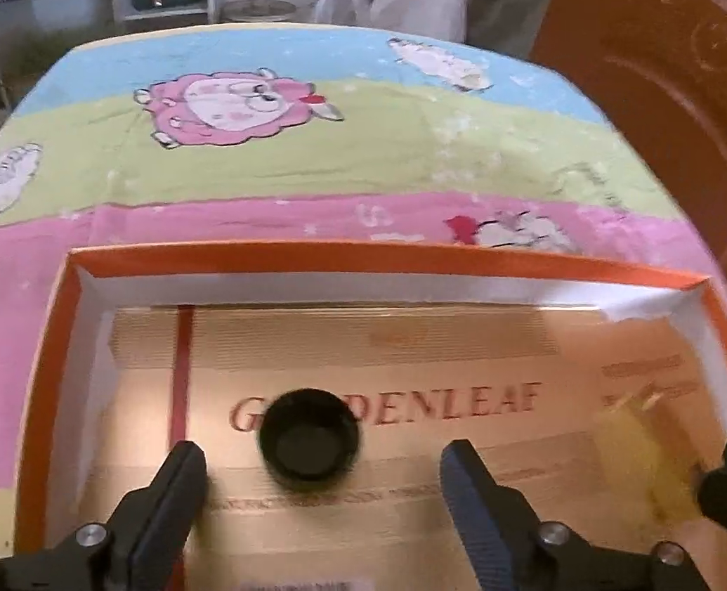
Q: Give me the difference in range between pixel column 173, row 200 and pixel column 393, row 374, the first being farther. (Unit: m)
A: It's 0.038m deeper.
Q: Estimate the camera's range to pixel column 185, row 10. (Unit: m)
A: Around 1.110m.
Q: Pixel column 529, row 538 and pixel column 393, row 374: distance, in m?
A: It's about 0.080m.
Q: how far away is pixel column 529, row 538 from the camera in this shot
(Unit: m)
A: Pixel column 529, row 538 sits about 0.072m away.
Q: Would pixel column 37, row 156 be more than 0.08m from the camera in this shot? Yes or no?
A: yes
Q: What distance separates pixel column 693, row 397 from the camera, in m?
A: Close to 0.168m.
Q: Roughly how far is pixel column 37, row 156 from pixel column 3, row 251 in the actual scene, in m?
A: Estimated: 0.080m.
